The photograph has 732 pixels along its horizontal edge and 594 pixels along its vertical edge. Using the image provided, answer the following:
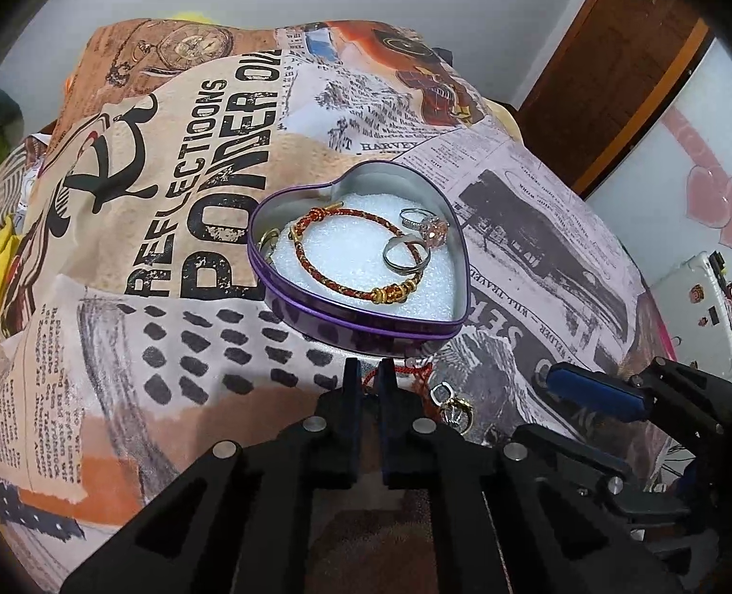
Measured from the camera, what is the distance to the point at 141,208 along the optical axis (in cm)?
12.2

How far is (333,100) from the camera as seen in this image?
19.3 cm

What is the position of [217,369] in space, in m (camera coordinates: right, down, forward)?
(-0.056, 0.027, 0.098)

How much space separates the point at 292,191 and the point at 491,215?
0.14 meters

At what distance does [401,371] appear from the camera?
0.414 feet

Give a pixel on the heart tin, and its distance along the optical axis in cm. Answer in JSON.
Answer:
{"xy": [362, 321], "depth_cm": 10.5}

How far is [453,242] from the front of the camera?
0.437 ft

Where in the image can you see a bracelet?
(352, 255)

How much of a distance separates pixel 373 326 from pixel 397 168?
0.09 m

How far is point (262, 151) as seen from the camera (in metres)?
0.15

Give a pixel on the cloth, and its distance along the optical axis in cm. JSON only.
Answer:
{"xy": [180, 350], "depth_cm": 9.5}

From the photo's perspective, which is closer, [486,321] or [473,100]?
[486,321]

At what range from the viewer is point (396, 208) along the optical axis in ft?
0.49

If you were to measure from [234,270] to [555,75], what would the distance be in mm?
2166

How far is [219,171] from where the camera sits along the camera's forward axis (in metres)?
0.14

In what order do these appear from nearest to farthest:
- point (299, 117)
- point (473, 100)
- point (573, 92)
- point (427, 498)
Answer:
point (427, 498) < point (299, 117) < point (473, 100) < point (573, 92)

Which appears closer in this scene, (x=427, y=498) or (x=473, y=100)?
(x=427, y=498)

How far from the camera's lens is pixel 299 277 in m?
0.11

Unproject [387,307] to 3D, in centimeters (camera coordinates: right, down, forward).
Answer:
(0.8, 0.4, 11.1)
